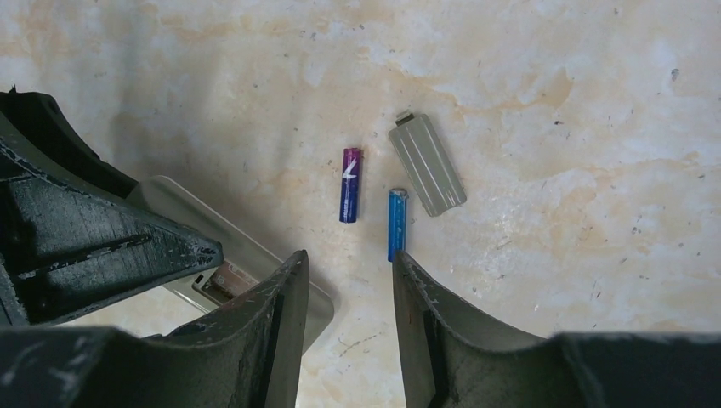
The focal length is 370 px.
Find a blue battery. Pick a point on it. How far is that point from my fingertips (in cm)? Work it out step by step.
Where the fingertips would meet: pixel (350, 257), depth ≈ 14.9 cm
Blue battery: pixel (351, 153), depth ≈ 20.9 cm
Forward = object depth - fingertip depth = 20.9 - 14.9 = 6.0 cm
Right of the fingertips ≈ -0.1 cm
Down from the fingertips ≈ -5.0 cm
Total distance = sqrt(forward^2 + right^2 + down^2) = sqrt(6.0^2 + (-0.1)^2 + (-5.0)^2) = 7.8 cm
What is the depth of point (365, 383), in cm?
23.7
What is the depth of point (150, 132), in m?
0.235
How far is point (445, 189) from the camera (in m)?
0.208
